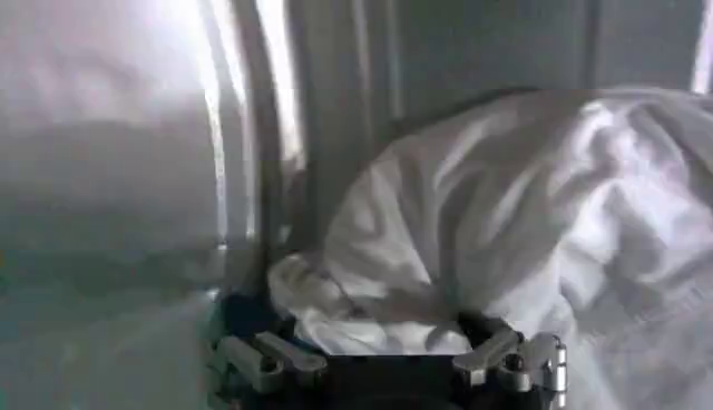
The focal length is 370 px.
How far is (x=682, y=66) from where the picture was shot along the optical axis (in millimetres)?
276

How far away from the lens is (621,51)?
284 millimetres

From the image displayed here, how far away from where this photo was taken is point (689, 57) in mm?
276

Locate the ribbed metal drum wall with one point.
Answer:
(335, 101)

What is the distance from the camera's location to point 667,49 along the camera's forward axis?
27.9 centimetres
